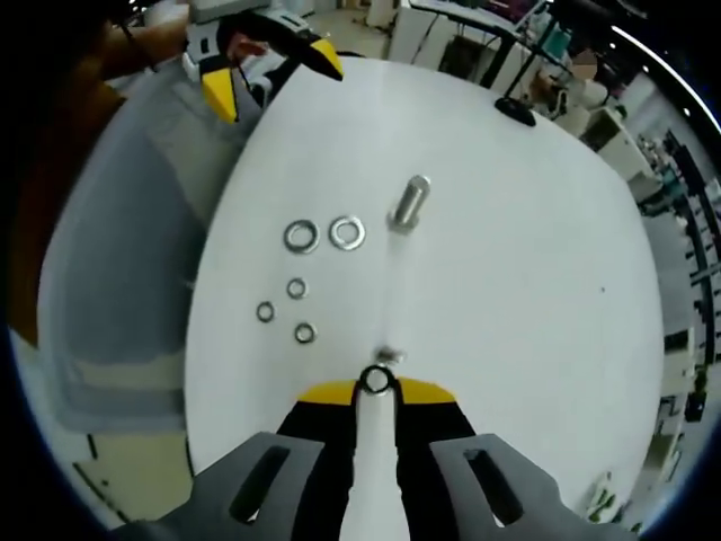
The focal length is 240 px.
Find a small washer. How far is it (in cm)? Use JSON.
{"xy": [346, 220], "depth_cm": 23.6}
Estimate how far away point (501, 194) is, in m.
0.28
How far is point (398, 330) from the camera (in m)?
0.21
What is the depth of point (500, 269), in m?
0.24
